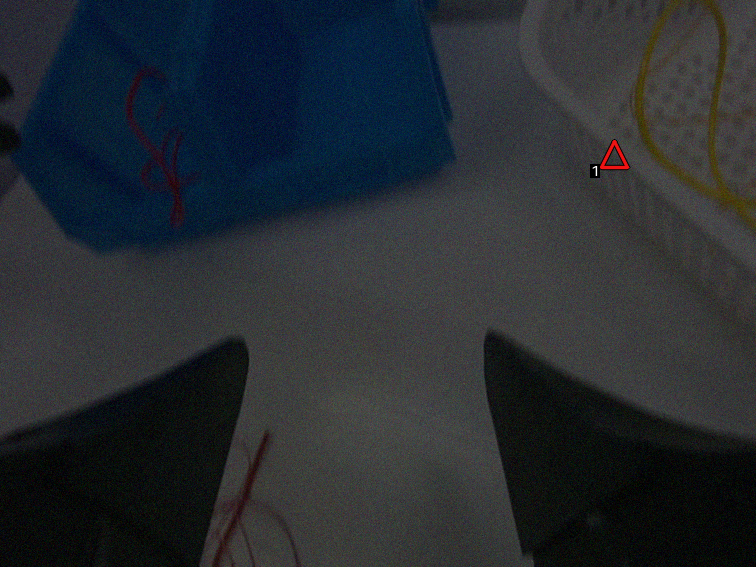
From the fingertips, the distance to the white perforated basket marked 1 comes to 13.3 centimeters.
